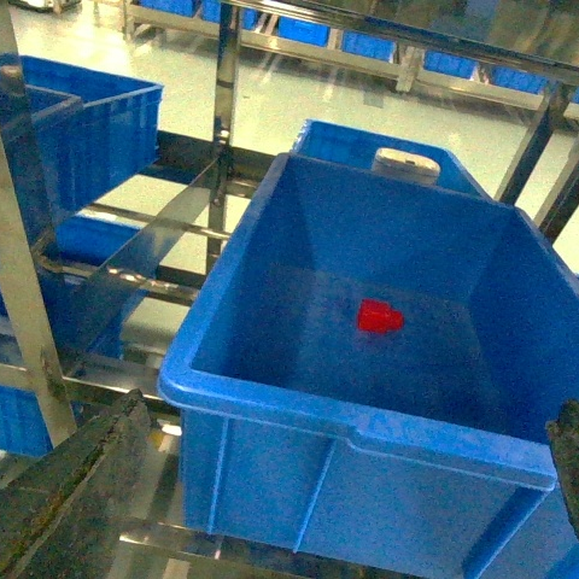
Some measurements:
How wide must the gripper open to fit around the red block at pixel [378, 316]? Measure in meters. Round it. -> 0.04
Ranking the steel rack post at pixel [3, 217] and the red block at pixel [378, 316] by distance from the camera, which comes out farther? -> red block
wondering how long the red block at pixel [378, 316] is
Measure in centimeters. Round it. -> 7
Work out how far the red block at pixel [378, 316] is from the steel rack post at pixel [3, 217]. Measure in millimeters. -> 438
